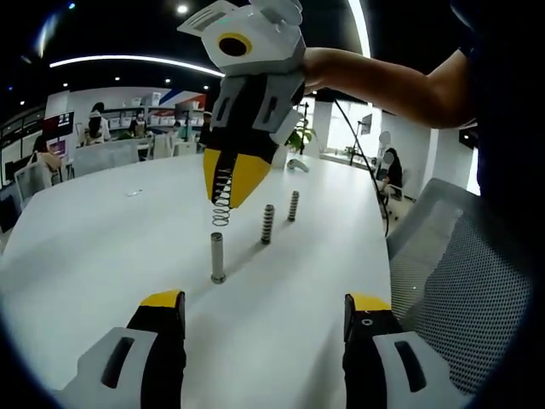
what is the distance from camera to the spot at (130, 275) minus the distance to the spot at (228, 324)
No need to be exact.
2 cm.
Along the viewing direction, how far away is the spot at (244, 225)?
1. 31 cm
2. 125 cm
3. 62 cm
1
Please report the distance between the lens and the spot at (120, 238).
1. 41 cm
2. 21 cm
2
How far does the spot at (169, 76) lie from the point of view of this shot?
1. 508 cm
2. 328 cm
2
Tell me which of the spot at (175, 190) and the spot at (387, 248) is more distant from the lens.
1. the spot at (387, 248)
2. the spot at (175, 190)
2
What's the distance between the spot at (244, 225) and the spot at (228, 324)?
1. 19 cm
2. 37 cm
1
